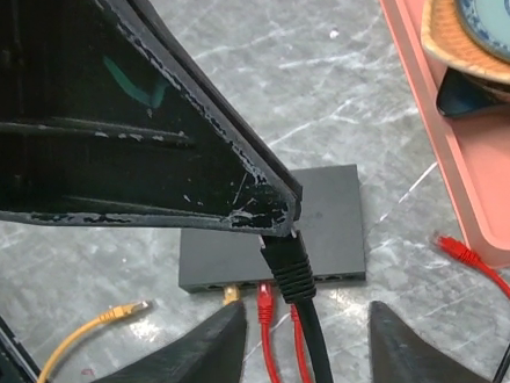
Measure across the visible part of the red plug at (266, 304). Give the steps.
Physical size ≈ 3.6 cm
Edges: (266, 282), (266, 325)
Apparent size = 325 - 282 = 43 px
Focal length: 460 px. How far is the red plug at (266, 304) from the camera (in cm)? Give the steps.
Depth = focal length * physical size / apparent size = 460 * 3.6 / 43 = 38.5 cm
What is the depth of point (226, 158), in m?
0.128
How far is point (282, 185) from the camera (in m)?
0.133
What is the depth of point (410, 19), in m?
0.449
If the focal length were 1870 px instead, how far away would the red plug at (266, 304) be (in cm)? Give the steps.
Depth = focal length * physical size / apparent size = 1870 * 3.6 / 43 = 156.6 cm
